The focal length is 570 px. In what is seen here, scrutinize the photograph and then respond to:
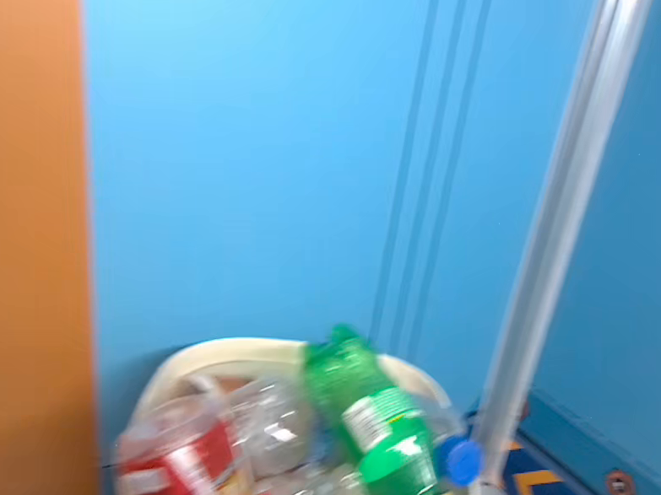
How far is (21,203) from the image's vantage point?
1.579 ft

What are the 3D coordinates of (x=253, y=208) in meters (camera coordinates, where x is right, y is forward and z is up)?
(-0.072, 0.580, 0.032)

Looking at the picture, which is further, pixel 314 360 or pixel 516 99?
pixel 516 99

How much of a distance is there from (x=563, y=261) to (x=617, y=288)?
0.089 meters

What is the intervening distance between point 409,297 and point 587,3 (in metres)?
0.404

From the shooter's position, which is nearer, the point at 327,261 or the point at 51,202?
the point at 51,202

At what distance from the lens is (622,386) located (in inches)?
28.24

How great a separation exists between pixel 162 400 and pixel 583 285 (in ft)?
1.928

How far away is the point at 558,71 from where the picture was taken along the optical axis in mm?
727

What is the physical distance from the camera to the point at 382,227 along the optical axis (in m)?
0.670

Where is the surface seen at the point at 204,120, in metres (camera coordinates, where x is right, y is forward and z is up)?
(-0.106, 0.531, 0.100)

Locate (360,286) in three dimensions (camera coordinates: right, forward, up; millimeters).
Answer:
(37, 681, -46)

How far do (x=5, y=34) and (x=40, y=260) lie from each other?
158 mm

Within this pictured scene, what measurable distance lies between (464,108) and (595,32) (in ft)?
0.706

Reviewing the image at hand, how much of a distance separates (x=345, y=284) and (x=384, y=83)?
209 millimetres

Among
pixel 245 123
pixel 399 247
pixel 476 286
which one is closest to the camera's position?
pixel 245 123

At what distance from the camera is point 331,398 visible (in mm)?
399

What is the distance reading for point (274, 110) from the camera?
56.1 centimetres

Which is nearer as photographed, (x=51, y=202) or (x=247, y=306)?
(x=51, y=202)

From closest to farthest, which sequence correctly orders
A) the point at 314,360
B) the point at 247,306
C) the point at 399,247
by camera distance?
1. the point at 314,360
2. the point at 247,306
3. the point at 399,247

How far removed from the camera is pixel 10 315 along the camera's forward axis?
50.1 cm

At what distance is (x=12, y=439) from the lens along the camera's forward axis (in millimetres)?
531

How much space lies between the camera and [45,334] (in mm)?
519
